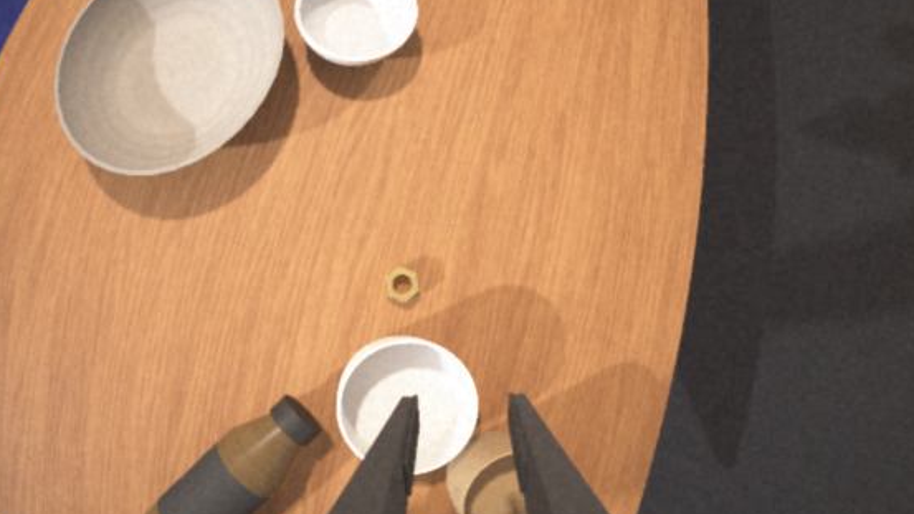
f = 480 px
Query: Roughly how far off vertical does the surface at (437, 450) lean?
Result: 3 degrees.
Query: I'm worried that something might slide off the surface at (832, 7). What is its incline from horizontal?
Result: 90 degrees.
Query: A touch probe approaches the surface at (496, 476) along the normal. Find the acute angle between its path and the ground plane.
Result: 90 degrees.
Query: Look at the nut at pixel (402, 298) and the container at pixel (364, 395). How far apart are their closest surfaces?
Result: 2 centimetres.
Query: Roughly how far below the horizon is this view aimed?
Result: 76 degrees.
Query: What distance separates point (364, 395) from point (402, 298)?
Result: 7 centimetres.
